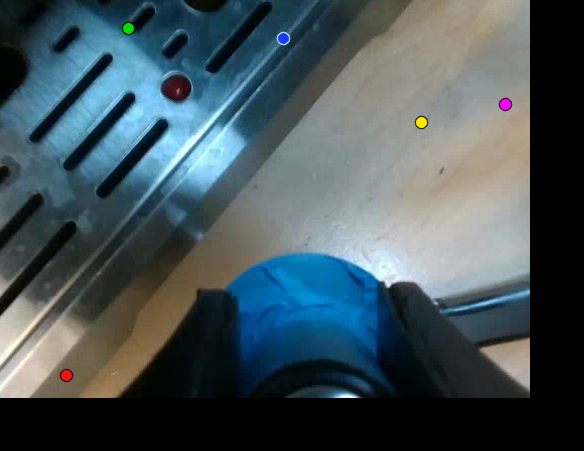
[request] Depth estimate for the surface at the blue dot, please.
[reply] 23.4 centimeters
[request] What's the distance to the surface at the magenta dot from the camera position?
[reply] 29.2 centimeters
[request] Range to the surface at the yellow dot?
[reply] 29.0 centimeters
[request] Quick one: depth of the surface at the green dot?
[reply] 23.3 centimeters
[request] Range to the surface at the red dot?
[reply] 23.3 centimeters
